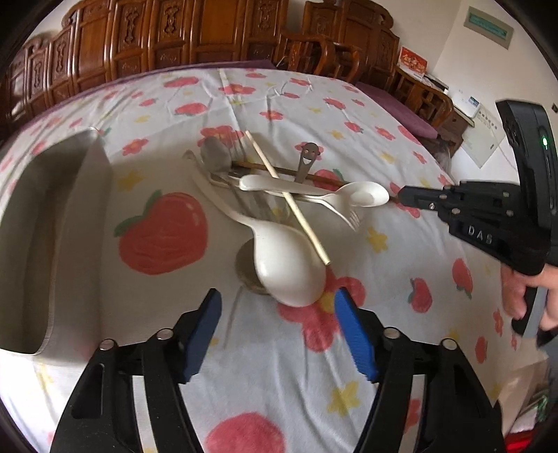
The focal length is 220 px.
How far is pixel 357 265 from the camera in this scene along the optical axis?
0.561 feet

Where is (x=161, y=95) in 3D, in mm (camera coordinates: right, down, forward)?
(-215, -260, 287)

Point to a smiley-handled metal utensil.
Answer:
(309, 153)

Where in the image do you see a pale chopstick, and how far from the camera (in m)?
(289,199), 0.170 m

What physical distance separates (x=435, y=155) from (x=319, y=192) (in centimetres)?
159.6

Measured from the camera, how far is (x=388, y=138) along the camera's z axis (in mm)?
331

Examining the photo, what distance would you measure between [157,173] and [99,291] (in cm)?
12.7

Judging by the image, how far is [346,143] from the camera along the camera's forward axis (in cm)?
27.7

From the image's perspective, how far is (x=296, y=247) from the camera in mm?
139

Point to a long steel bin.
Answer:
(52,227)

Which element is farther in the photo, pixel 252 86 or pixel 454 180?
pixel 454 180

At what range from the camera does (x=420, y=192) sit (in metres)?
0.16

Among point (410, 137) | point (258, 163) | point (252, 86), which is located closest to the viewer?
point (258, 163)

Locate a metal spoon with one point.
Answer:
(215, 153)

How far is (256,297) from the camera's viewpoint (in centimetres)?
14.2

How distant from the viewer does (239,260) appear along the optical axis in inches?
5.90

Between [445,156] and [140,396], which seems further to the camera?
[445,156]

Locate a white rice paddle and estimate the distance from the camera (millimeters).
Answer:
(291, 267), 133 millimeters

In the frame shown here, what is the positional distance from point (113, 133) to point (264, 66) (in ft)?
2.92

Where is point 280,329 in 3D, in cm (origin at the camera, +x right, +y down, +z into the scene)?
(0.2, 6.1, 13.3)

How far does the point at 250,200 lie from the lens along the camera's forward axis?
186 mm

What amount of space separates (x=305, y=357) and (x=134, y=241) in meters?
0.15
